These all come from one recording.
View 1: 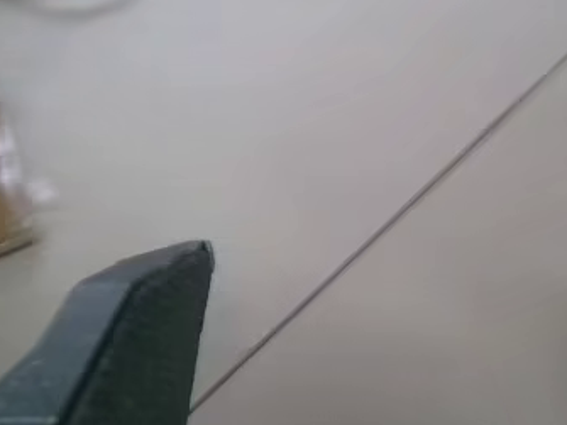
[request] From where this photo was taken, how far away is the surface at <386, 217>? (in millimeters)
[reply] Roughly 139 mm from the viewpoint.
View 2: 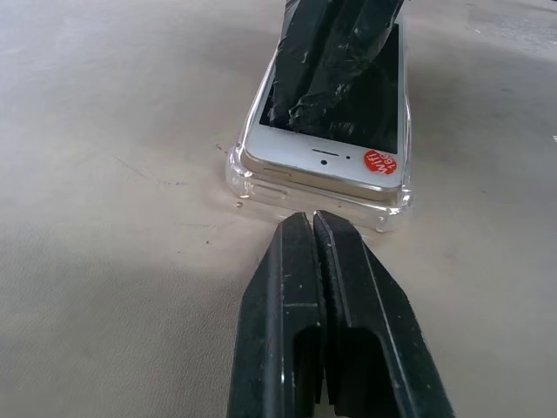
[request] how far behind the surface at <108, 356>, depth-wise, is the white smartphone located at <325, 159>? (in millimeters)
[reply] About 29 mm further away.
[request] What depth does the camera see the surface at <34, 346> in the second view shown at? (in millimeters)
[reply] Estimated at 78 mm.
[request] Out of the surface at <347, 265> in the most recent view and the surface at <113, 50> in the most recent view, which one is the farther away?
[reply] The more distant is the surface at <113, 50> in the most recent view.
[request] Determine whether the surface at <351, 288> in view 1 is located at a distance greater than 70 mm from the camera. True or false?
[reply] true
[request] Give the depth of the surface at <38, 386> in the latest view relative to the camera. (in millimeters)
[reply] 74 mm.
